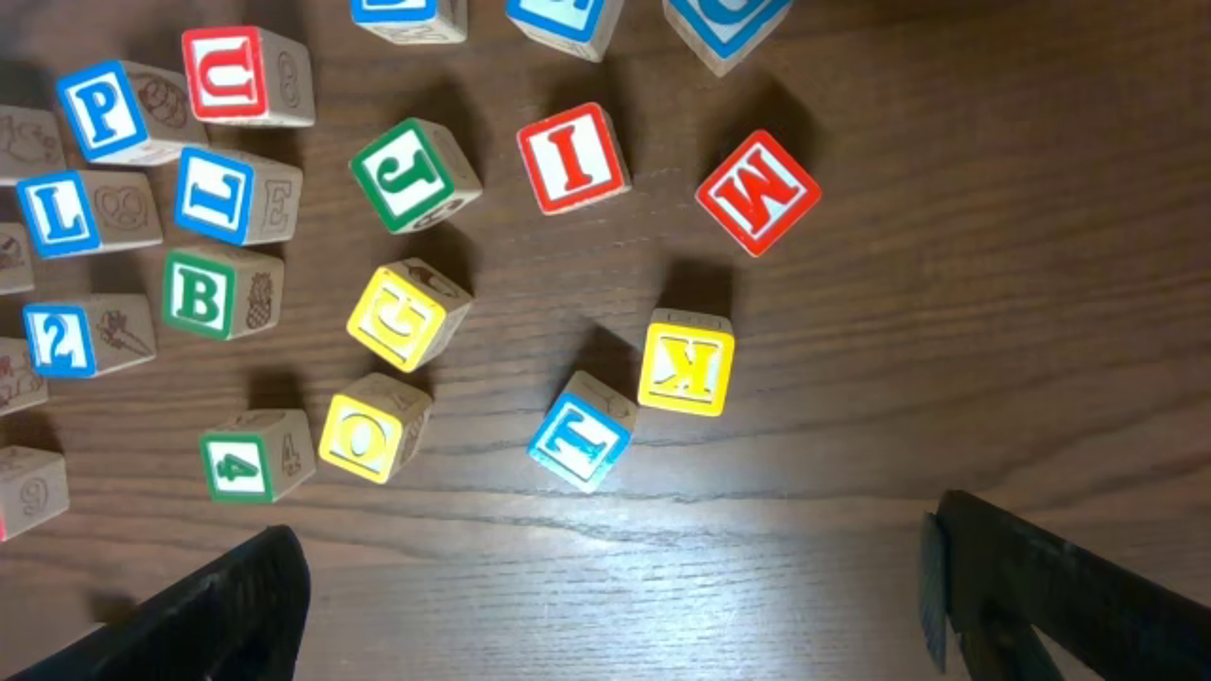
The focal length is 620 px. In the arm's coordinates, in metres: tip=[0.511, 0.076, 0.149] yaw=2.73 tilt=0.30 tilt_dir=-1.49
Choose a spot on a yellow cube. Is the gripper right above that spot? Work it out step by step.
Yellow cube: pixel (413, 305)
Going straight down, the gripper lands at: (651, 378)
Error right in the image ≈ -0.087 m
Error up in the image ≈ 0.023 m
Image right, in the arm's axes = (cos(yaw), sin(yaw)) = (cos(2.73), sin(2.73)) = (-0.916, 0.400)
Image up, in the arm's axes = (-sin(yaw), cos(yaw)) = (-0.400, -0.916)
Move = error right × image right + error up × image up = -0.087 × (-0.916, 0.400) + 0.023 × (-0.400, -0.916) = (0.070, -0.056) m
Goal = tip + move = (0.511, 0.076) + (0.070, -0.056) = (0.581, 0.020) m
Distance to move = √(0.070² + (-0.056)²) = 0.090 m
Lined up (within 0.02 m)? 0.090 ≥ 0.02, so no
